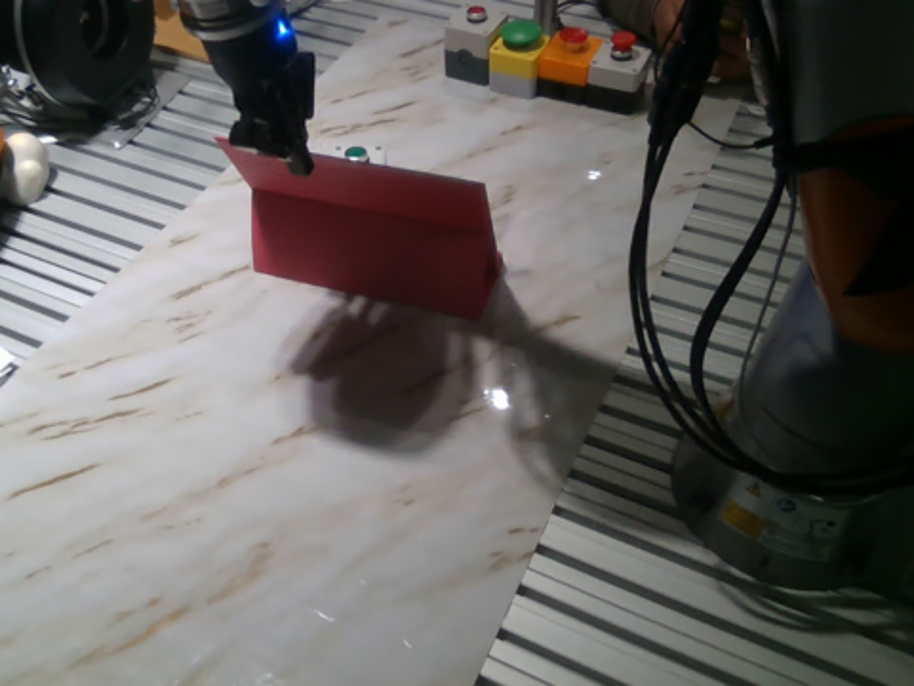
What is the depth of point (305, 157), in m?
0.84
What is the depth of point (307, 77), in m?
0.81
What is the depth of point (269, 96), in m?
0.76
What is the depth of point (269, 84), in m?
0.76
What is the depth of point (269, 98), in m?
0.76
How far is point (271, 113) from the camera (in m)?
0.77
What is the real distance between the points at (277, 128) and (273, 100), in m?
0.04
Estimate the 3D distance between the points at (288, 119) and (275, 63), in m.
0.07
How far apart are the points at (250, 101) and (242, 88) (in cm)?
1.3
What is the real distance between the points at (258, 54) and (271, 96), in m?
0.05
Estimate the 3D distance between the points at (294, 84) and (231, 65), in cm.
7.2
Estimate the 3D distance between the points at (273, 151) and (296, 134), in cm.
5.4
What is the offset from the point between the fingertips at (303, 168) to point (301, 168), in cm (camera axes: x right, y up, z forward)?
0.0, -0.3, -1.6
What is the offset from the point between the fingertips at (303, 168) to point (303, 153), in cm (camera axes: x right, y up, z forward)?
0.2, 1.2, -1.2
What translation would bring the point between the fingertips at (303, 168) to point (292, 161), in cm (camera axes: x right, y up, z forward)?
-0.7, 0.1, -3.1
